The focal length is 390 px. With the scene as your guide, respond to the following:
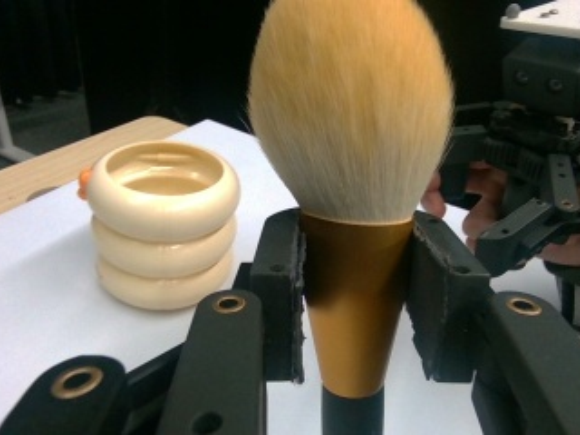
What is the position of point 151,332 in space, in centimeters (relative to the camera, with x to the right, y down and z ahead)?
(-9.7, 8.1, 28.5)

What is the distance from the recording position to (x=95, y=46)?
140.4cm

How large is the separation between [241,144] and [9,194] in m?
0.27

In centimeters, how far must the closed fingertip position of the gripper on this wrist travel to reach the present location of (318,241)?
3.2

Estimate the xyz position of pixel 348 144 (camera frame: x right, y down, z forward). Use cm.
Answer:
(1.1, -1.3, 6.9)

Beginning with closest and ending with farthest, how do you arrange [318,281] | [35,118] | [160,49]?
[318,281]
[160,49]
[35,118]

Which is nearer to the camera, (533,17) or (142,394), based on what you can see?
(142,394)

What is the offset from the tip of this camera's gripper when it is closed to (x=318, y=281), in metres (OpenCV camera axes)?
(-0.011, 0.007, -0.025)

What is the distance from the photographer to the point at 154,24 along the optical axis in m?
1.39

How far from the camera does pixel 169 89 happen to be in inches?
57.84

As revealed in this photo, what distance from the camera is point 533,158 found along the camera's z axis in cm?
20.2

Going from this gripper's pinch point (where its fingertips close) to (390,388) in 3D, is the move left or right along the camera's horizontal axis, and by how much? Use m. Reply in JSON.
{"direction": "right", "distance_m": 0.054}

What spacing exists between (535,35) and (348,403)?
229 millimetres

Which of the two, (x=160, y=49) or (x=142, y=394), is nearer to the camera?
(x=142, y=394)

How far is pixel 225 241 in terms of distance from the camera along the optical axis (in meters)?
0.29

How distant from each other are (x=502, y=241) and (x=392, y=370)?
6.57 inches

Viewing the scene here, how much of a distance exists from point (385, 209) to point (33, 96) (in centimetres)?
253.7

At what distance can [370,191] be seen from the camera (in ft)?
0.24

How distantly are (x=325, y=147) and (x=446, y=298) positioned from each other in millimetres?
34

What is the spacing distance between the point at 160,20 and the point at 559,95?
141.4 centimetres

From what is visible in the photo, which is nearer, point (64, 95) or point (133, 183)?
point (133, 183)

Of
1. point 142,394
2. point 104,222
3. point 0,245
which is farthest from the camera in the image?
point 0,245

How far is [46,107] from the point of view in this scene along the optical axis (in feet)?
6.92

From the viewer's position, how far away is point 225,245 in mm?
295

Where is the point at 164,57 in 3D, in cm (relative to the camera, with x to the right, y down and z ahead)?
(-43.9, -56.4, 141.2)

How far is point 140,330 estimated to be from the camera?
28.4cm

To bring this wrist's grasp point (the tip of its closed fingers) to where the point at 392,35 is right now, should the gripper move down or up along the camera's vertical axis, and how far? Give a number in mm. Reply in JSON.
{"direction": "up", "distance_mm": 38}
